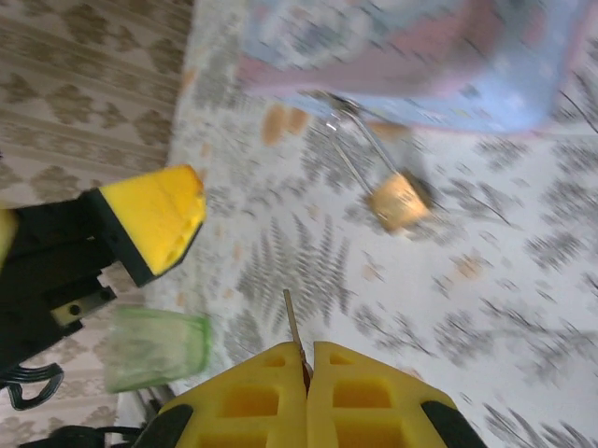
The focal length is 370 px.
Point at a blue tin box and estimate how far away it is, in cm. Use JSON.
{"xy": [420, 56], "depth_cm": 11.9}
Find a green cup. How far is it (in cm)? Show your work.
Location: (154, 347)
Opposite edges: (156, 310), (156, 385)
Apparent size = 385 - 310 = 75 px
Actual size: about 7.2 cm
Distance from the camera = focal length * actual size / apparent size = 370 * 7.2 / 75 = 35.5 cm
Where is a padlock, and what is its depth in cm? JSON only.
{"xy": [400, 201], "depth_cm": 19.0}
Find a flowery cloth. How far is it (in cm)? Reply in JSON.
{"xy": [523, 308], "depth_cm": 15.1}
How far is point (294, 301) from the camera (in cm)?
28.0
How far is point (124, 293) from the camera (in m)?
0.675
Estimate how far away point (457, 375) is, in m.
0.169
